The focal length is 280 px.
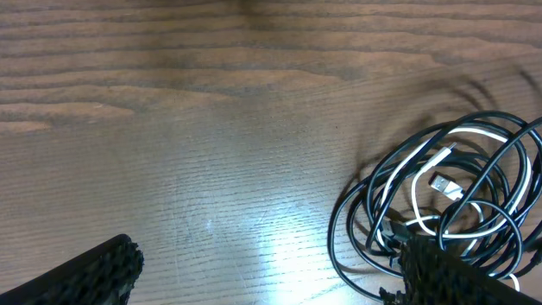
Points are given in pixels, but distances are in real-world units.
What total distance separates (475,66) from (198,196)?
255 millimetres

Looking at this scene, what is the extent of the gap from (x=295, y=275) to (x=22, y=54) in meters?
0.271

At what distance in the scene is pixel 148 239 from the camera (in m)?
0.230

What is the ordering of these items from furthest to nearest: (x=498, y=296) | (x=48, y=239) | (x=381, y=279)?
(x=381, y=279) > (x=48, y=239) > (x=498, y=296)

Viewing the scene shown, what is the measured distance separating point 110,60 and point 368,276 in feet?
0.931

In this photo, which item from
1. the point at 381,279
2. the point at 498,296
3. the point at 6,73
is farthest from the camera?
the point at 381,279

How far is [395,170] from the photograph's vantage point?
22.1 centimetres

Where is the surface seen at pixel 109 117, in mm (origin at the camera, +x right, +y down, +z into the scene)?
(-120, -26, 207)

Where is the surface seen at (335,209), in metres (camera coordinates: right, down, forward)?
(0.056, 0.050, 0.245)

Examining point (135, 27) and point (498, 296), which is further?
point (135, 27)

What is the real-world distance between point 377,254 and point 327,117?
0.123 m

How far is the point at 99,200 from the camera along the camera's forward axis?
21.9 cm

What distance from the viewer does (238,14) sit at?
20.4 centimetres

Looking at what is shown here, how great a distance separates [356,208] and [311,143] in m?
0.071

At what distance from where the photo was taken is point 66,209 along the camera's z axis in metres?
0.217

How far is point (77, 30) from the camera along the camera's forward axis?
0.636 feet

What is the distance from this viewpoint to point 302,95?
0.728 feet

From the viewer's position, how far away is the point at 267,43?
0.211 m

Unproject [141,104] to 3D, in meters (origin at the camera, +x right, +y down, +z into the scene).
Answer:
(-0.097, -0.035, 0.208)

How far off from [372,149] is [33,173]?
0.267m

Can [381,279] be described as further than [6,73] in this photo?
Yes

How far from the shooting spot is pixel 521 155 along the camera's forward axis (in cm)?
21.2
